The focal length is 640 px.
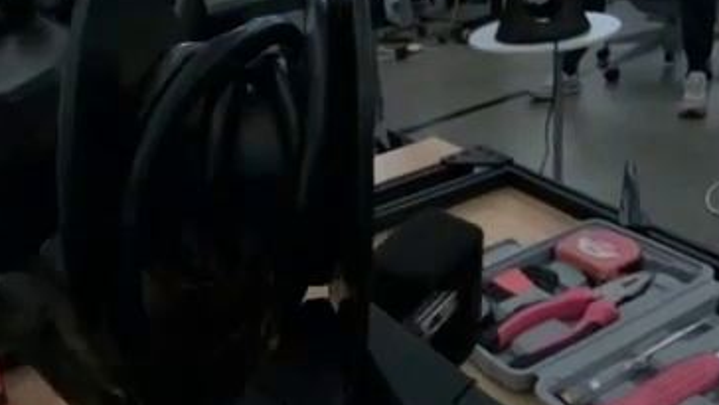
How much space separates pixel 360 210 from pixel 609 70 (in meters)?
3.774

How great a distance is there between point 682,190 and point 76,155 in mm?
2551

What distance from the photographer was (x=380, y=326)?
0.094 metres

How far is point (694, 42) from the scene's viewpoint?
3.146 m

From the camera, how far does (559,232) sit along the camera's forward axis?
65.8 centimetres

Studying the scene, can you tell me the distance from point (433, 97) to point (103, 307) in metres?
3.458

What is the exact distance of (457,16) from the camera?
403.2cm

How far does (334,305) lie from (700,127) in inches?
120.66

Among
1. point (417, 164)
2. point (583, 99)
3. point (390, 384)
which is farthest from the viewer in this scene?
point (583, 99)

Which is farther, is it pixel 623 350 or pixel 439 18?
pixel 439 18

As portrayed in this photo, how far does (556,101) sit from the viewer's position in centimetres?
192.6

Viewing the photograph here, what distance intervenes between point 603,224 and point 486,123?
256.3cm

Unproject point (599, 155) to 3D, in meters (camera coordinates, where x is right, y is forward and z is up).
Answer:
(0.951, 2.716, 0.188)

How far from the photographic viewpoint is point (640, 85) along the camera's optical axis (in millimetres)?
3361

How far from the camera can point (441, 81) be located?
12.182 ft

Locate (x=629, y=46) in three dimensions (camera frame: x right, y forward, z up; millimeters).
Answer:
(1497, 3828, 876)

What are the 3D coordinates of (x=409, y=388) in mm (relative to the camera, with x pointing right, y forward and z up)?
(5, 74, -21)

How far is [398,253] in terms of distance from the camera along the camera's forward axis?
0.203 metres

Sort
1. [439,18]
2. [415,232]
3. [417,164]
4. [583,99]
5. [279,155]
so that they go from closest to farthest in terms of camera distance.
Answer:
[279,155] < [415,232] < [417,164] < [583,99] < [439,18]

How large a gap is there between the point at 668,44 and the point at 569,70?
0.499 m

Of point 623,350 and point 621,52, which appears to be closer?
point 623,350

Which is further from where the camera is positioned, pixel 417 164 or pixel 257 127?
pixel 417 164

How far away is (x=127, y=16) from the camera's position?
10.8 cm
